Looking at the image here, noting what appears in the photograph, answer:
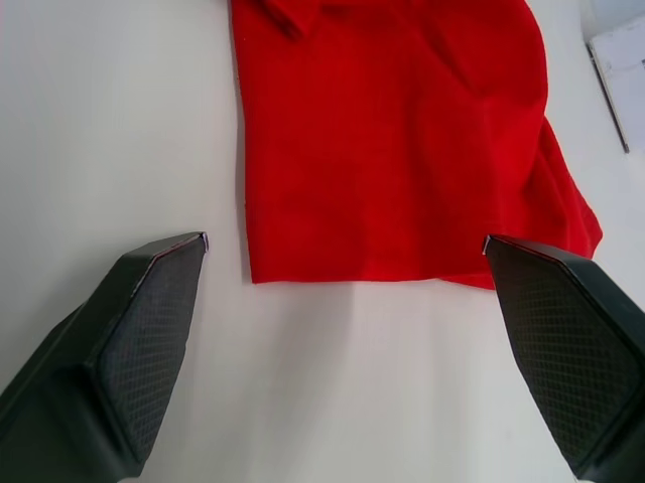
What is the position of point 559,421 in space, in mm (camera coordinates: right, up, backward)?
(42, -33, -70)

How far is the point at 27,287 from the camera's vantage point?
0.07 m

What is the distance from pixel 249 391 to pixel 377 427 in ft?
0.14

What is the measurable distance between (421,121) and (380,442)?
0.383ft

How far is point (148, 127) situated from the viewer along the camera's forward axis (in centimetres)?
9.8

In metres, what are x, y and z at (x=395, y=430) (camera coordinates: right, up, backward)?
(0.022, -0.059, -0.121)

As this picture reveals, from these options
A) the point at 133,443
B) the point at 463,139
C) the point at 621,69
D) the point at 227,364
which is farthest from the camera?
the point at 621,69

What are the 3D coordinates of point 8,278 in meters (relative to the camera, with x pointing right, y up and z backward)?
(-0.057, -0.007, -0.071)

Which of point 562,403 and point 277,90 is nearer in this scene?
point 562,403

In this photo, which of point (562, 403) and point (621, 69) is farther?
point (621, 69)

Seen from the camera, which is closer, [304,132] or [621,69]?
[304,132]

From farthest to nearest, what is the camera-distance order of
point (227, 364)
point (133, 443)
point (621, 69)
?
1. point (621, 69)
2. point (227, 364)
3. point (133, 443)

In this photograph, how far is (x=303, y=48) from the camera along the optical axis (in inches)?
5.29

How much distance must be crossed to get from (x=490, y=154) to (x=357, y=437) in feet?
0.38

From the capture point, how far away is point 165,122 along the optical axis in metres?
0.10

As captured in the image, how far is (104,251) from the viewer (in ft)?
0.27

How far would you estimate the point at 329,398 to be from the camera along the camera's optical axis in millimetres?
110

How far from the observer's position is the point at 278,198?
113mm

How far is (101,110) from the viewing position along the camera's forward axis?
9.1 centimetres

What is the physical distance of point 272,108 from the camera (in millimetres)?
120

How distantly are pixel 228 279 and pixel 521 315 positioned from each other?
0.07m

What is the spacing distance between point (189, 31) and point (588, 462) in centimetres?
13.5

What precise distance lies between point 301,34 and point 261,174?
0.06 meters
